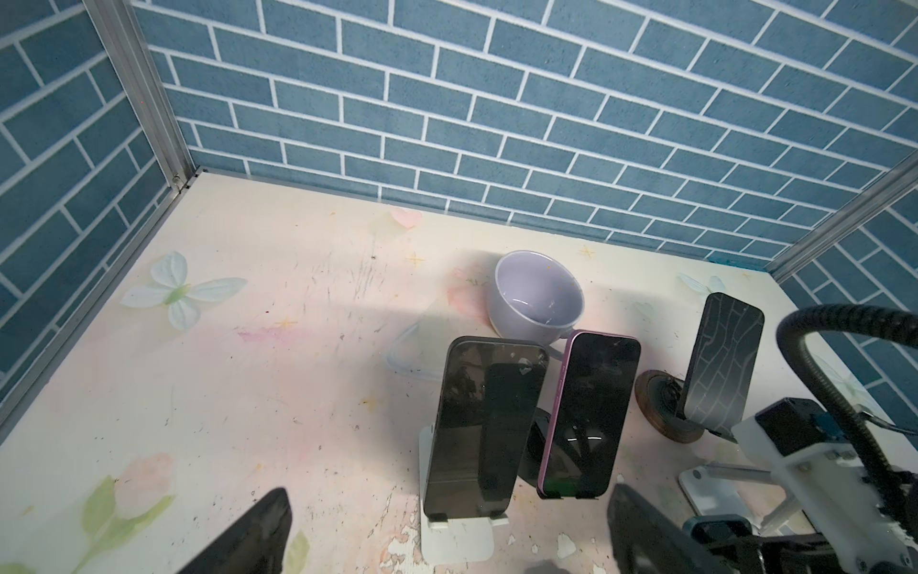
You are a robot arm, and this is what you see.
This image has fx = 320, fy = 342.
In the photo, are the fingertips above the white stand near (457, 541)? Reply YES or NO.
YES
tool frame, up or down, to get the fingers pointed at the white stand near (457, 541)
down
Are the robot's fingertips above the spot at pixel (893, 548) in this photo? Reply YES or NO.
YES
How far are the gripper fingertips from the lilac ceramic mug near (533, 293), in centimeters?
around 38.9 cm
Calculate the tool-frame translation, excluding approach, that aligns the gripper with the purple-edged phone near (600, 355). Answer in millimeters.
right by 137 mm; down by 69 mm
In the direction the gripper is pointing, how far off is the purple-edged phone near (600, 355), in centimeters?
around 17.2 cm
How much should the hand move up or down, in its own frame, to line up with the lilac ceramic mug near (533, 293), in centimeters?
down by 9.4 cm
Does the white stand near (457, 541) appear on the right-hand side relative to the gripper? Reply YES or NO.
YES
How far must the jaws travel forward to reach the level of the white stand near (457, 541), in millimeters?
around 111 mm
